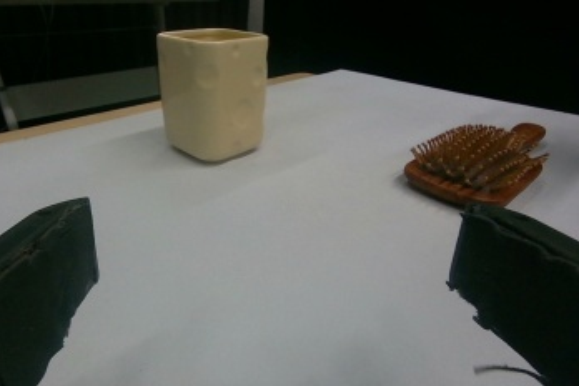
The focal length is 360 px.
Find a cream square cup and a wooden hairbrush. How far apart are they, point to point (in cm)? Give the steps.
Cream square cup: at (213, 57), depth ≈ 29.5 cm
Wooden hairbrush: at (473, 165), depth ≈ 29.3 cm
Difference in the image plane ≈ 23.1 cm
Depth difference = 29.5 − 29.3 = 0.2 cm
Distance = √(difference in the image plane² + depth difference²) = √(23.1² + 0.2²) = 23.1 cm
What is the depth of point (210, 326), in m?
0.184
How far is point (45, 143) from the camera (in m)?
0.383
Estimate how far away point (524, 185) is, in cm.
29.4
